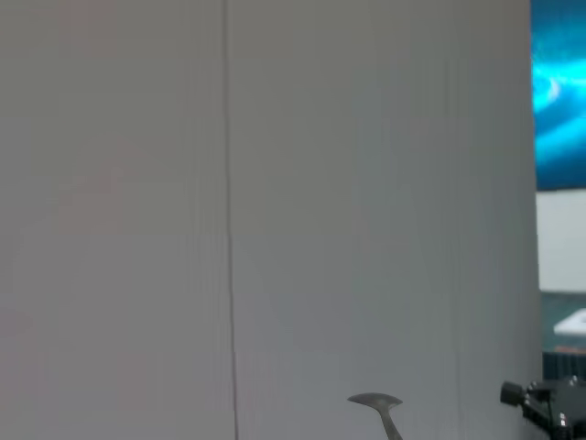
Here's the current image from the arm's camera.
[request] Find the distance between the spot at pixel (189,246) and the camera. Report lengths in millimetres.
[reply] 418 millimetres
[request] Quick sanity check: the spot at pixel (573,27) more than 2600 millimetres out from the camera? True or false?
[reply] false
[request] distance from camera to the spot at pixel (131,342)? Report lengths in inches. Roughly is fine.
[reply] 15 inches
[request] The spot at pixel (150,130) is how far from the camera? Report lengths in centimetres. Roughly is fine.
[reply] 39 centimetres
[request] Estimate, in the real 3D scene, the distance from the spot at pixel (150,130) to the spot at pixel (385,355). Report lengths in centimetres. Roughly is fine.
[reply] 40 centimetres
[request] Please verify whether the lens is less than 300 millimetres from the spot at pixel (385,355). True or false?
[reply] false
